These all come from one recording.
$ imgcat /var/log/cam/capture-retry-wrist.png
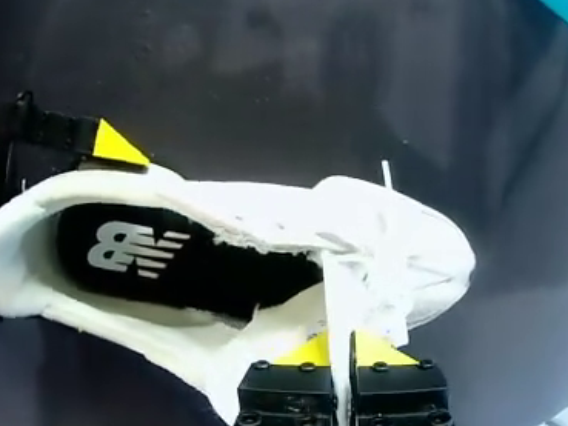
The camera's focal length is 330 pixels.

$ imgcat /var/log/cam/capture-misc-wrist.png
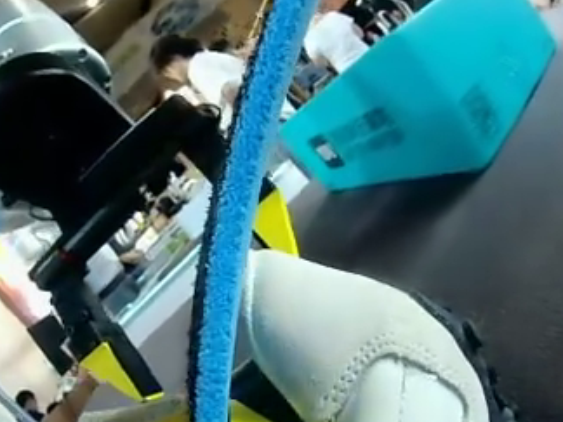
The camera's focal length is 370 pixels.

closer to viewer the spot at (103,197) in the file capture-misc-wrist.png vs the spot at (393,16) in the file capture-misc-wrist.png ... The spot at (103,197) in the file capture-misc-wrist.png.
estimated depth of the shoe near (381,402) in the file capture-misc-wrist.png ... 7.7 cm.
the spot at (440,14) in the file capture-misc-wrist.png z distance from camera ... 28.7 cm.
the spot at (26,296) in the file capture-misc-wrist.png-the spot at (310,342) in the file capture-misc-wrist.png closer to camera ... The spot at (310,342) in the file capture-misc-wrist.png.
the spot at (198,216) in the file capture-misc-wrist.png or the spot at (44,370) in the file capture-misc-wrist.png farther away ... The spot at (44,370) in the file capture-misc-wrist.png.
